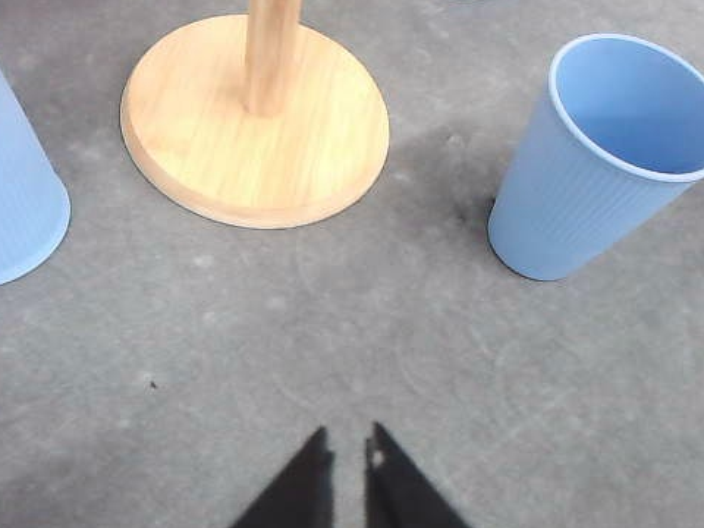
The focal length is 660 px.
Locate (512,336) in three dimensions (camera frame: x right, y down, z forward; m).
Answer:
(0.084, 0.038, 0.346)

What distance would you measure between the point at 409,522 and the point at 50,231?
11.11 inches

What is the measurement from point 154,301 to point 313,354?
8.1 centimetres

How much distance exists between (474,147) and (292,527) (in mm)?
351

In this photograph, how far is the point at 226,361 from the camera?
312 mm

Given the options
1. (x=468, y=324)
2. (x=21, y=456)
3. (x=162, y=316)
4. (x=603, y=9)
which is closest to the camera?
(x=21, y=456)

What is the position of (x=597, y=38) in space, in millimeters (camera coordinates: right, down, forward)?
(110, -101, 303)

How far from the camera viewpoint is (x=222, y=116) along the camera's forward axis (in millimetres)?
374

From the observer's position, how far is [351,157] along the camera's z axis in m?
0.376

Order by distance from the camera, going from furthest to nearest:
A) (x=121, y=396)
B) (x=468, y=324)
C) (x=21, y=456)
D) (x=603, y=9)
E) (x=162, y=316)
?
(x=603, y=9)
(x=468, y=324)
(x=162, y=316)
(x=121, y=396)
(x=21, y=456)

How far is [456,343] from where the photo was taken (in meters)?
0.338

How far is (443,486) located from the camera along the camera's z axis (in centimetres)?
29.8

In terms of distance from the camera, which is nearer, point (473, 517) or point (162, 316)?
point (473, 517)

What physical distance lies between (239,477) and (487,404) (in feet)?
0.404

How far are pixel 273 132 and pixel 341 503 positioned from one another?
201 millimetres

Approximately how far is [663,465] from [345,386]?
0.523ft

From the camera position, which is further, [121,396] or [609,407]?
[609,407]

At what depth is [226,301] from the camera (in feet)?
1.080

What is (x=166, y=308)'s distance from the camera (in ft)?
1.056

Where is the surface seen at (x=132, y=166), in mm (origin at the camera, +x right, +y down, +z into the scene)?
(-118, -53, 362)

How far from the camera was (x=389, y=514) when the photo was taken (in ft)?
0.326

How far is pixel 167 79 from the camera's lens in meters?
0.382

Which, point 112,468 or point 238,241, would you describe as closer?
point 112,468
